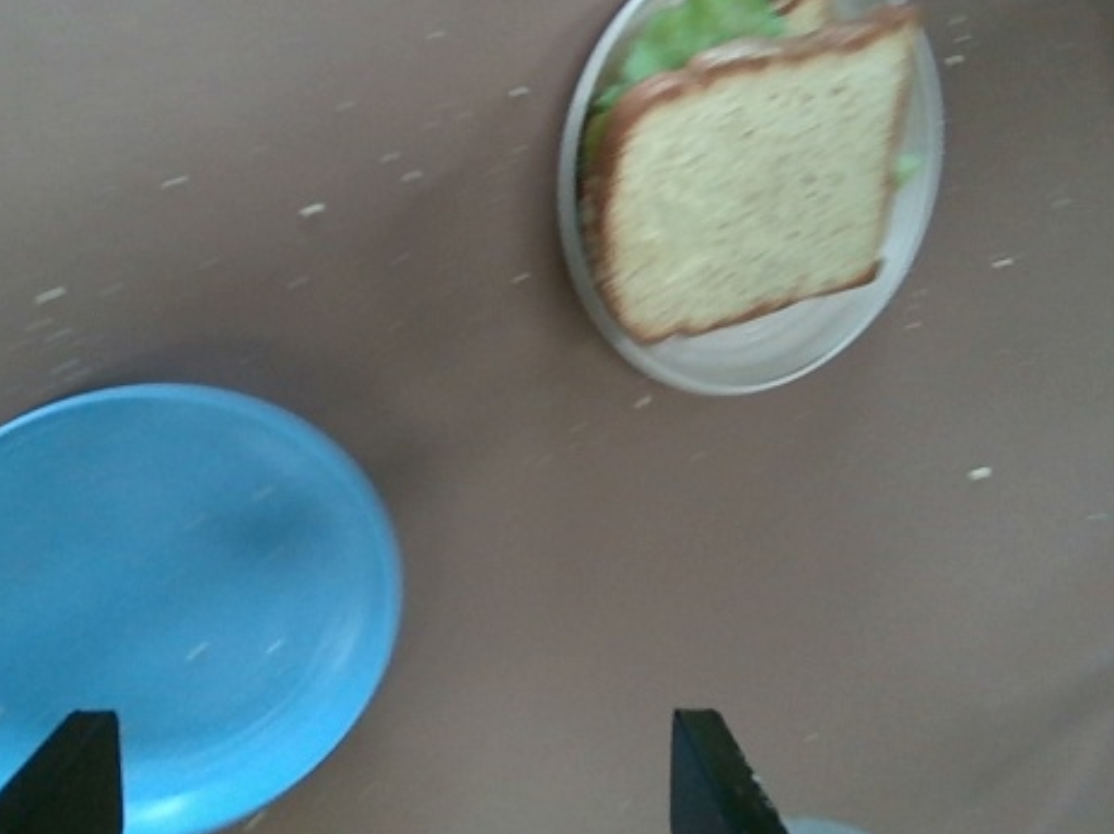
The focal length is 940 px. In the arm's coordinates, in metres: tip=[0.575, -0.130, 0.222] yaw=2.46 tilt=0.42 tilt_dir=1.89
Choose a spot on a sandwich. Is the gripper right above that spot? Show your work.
Sandwich: pixel (743, 172)
Where the gripper would land: (228, 373)
Error right in the picture ≈ 0.197 m
Error up in the picture ≈ 0.073 m
Picture right, in the arm's axes = (cos(yaw), sin(yaw)) = (cos(2.46), sin(2.46)) = (-0.777, 0.630)
Picture up, in the arm's axes = (-sin(yaw), cos(yaw)) = (-0.630, -0.777)
Move = error right × picture right + error up × picture up = 0.197 × (-0.777, 0.630) + 0.073 × (-0.630, -0.777) = (-0.199, 0.067) m
New position = tip + move = (0.575, -0.130) + (-0.199, 0.067) = (0.376, -0.063) m
Distance to move = √((-0.199)² + 0.067²) = 0.210 m
Lined up (within 0.02 m)? 0.210 ≥ 0.02, so no
